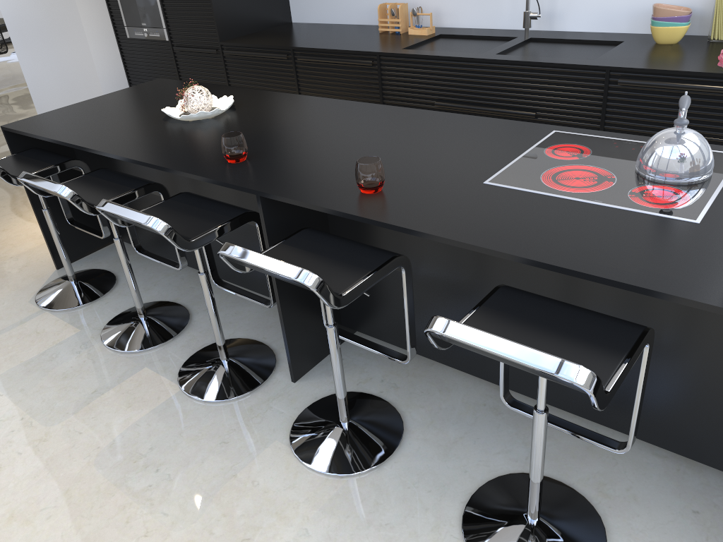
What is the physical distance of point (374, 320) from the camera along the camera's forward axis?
102 inches

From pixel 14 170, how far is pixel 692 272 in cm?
286

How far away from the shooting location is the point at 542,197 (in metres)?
1.89

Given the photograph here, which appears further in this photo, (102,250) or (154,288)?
(102,250)

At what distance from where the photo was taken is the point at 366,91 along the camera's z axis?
417 centimetres

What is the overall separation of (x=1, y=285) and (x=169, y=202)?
1741 millimetres

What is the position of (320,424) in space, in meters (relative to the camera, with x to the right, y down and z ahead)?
(-0.15, 0.56, 2.29)

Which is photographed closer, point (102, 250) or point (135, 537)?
point (135, 537)

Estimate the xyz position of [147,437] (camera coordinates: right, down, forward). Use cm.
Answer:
(-81, 63, 238)

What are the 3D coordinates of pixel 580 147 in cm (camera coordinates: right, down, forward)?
(77, -44, 222)

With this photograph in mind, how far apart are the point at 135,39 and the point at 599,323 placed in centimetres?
517

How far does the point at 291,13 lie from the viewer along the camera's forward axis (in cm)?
530

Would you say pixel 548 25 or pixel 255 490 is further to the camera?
pixel 548 25

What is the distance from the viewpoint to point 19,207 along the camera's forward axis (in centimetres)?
455

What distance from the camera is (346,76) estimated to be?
4.21 meters

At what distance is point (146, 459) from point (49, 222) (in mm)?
1527

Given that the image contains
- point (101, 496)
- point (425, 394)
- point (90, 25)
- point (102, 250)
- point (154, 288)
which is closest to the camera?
point (101, 496)

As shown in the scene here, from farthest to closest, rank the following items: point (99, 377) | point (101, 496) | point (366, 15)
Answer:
point (366, 15) > point (99, 377) > point (101, 496)

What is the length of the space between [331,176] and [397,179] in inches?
9.4

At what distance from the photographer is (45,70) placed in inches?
242

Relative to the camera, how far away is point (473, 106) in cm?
371

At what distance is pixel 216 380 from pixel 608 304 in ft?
5.08

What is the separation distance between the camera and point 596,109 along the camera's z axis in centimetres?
328
